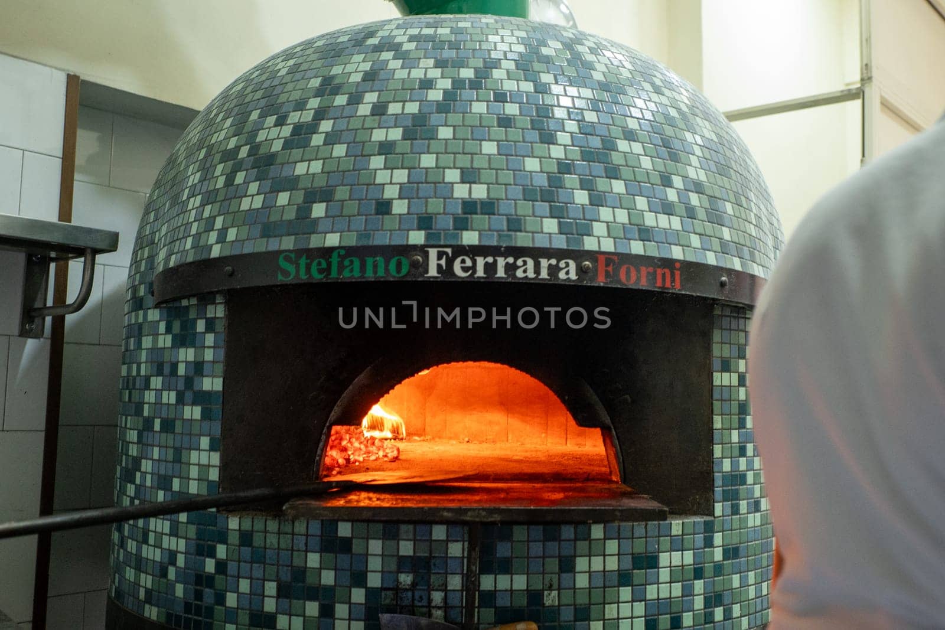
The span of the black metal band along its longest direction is 1.07 meters.
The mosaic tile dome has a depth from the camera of 2.21 meters.
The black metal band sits 2.13 meters from the camera.
